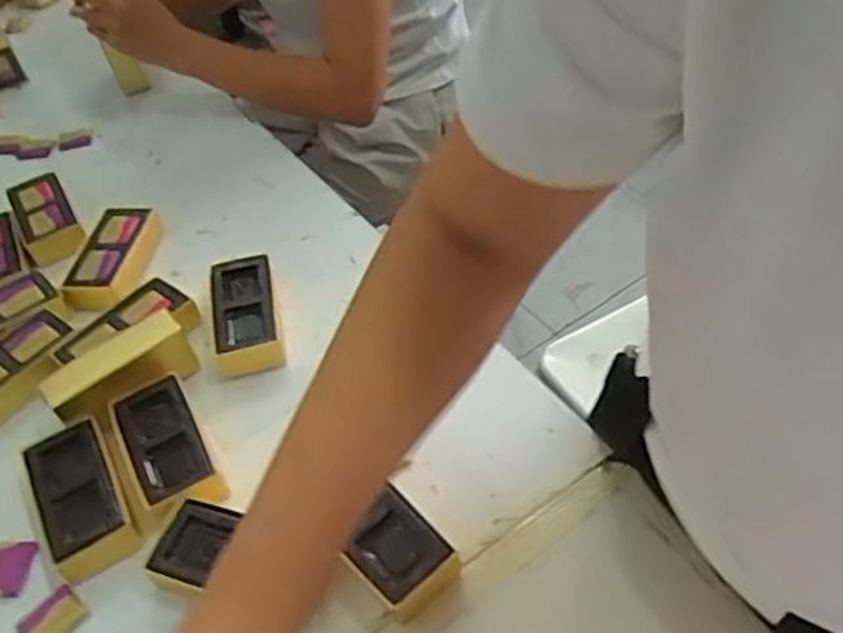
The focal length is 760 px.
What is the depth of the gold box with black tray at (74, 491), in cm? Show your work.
Opposite edges: (50, 435), (103, 570)
Real span: about 10.7 cm
Span in pixels = sqrt((103 - 50)^2 + (570 - 435)^2) = 145 px
Distance from the camera = focal length * real span / span in pixels = 760 * 10.7 / 145 = 56.1 cm
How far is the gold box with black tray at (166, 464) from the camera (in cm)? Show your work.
Opposite edges: (158, 378), (215, 503)
Real span: about 10.5 cm
Span in pixels = sqrt((215 - 158)^2 + (503 - 378)^2) = 137 px
Distance from the camera = focal length * real span / span in pixels = 760 * 10.5 / 137 = 58.2 cm
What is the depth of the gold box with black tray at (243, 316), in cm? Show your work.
Opposite edges: (232, 259), (253, 374)
Real span: about 10.3 cm
Span in pixels = sqrt((253 - 232)^2 + (374 - 259)^2) = 117 px
Distance from the camera = focal length * real span / span in pixels = 760 * 10.3 / 117 = 66.9 cm
